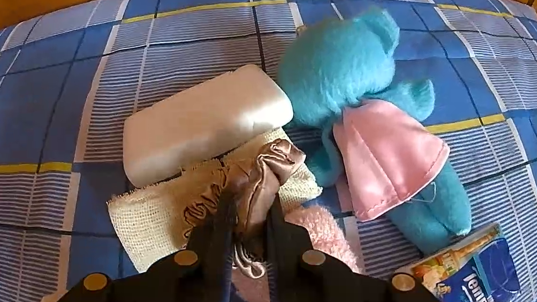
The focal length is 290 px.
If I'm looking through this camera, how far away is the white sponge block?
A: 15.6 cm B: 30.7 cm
A
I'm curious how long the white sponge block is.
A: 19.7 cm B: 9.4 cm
B
